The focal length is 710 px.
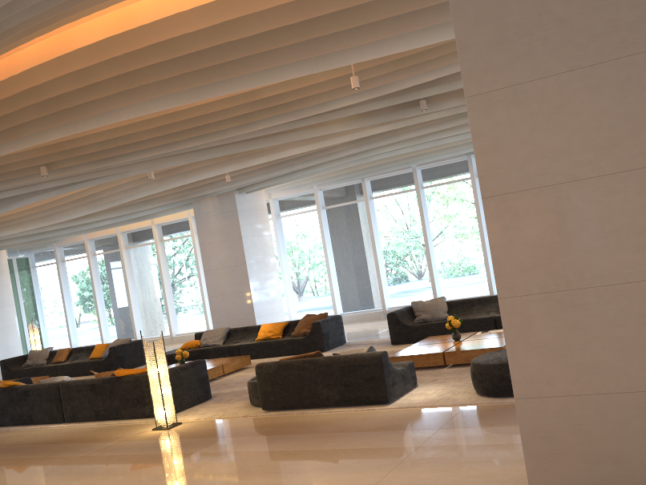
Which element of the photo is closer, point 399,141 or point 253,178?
point 399,141

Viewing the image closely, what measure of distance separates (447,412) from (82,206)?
1108cm

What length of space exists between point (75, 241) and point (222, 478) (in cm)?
1796

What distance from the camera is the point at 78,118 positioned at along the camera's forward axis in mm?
7796

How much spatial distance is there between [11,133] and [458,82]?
17.4 feet

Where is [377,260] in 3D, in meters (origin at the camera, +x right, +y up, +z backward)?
(1.36, -0.44, -17.50)

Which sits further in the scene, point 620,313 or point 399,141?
point 399,141

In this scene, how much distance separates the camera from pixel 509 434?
5.75 metres

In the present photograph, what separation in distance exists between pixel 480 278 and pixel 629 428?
41.5 ft

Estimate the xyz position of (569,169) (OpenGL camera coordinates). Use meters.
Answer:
(1.43, 0.42, -4.07)

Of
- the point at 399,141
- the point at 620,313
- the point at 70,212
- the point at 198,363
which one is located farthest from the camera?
the point at 70,212

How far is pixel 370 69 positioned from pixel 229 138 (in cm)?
261

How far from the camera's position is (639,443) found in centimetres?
396

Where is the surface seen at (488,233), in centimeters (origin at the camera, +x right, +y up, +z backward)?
(102, 5, -432)

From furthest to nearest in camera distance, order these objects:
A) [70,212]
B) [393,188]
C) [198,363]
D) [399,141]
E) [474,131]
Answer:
1. [393,188]
2. [70,212]
3. [399,141]
4. [198,363]
5. [474,131]

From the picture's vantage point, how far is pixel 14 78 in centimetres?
738

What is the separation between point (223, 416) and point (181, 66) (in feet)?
13.4

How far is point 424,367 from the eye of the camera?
9459 millimetres

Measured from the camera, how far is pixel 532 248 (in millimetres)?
4199

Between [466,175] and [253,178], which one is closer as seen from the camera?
[253,178]

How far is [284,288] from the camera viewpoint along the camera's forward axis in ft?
61.9

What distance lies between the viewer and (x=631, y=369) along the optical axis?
3.96 metres

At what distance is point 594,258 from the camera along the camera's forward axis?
13.2 feet
